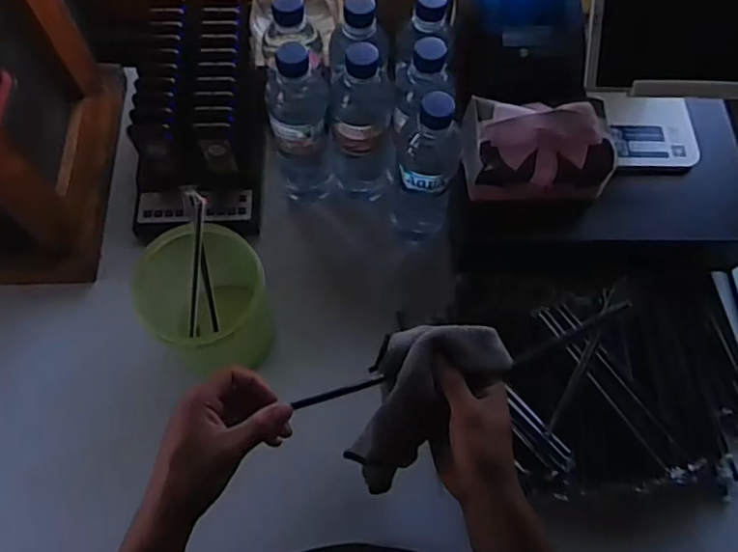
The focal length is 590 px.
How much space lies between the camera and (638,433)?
57.6cm

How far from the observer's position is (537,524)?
0.473 m

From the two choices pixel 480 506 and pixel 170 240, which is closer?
pixel 480 506

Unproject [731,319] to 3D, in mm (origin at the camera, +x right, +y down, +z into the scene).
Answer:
(422, 51, 680)

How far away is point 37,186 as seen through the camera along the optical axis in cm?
60.5

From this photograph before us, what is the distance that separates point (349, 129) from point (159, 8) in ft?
1.144

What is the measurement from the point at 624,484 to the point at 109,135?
2.338 ft

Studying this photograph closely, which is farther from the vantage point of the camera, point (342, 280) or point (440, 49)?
point (342, 280)

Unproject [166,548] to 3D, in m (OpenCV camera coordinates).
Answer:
(-0.154, 0.208, 0.445)

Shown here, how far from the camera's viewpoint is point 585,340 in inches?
24.27

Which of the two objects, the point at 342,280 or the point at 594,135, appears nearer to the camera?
the point at 594,135

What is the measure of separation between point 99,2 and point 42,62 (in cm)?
20.7

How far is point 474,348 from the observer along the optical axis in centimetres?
50.5

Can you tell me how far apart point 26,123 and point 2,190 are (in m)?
0.109

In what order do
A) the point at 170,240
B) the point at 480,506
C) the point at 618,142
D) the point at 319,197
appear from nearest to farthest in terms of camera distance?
the point at 480,506 < the point at 170,240 < the point at 618,142 < the point at 319,197

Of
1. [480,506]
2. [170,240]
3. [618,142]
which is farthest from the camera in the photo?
[618,142]

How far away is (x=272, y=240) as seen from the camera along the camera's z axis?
27.97 inches

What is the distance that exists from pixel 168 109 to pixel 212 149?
64 mm

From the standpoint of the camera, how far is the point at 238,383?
478 millimetres

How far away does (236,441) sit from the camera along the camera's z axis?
0.460m

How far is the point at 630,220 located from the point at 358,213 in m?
0.331

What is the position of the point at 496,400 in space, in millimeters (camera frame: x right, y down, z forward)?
(109, 107, 504)

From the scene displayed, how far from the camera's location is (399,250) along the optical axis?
711 millimetres
